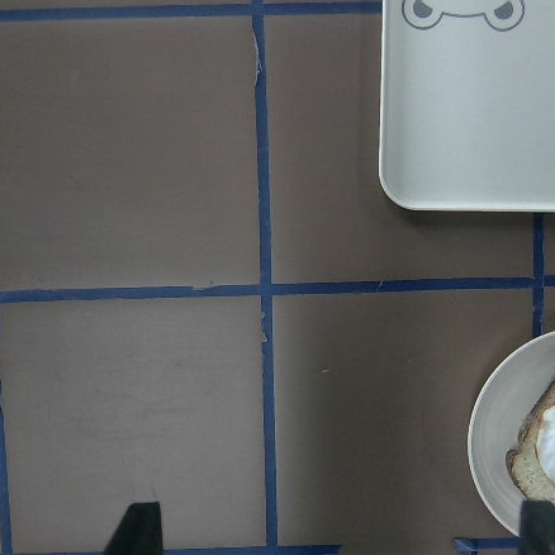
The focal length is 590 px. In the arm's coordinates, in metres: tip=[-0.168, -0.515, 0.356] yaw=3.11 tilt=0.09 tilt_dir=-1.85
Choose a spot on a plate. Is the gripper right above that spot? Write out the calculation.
Plate: pixel (521, 379)
Spot straight below the gripper: (299, 359)
Error right in the image ~ 0.196 m
Error up in the image ~ -0.022 m
Image right, in the arm's axes = (cos(yaw), sin(yaw)) = (cos(3.11), sin(3.11)) = (-1.000, 0.032)
Image up, in the arm's axes = (-sin(yaw), cos(yaw)) = (-0.032, -1.000)
Move = error right * image right + error up * image up = 0.196 * (-1.000, 0.032) + (-0.022) * (-0.032, -1.000) = (-0.195, 0.028) m
Target = tip + move = (-0.168, -0.515) + (-0.195, 0.028) = (-0.363, -0.487) m
Distance to move = sqrt((-0.195)**2 + 0.028**2) = 0.197 m
Lined up (within 0.02 m)? 0.197 >= 0.02, so no
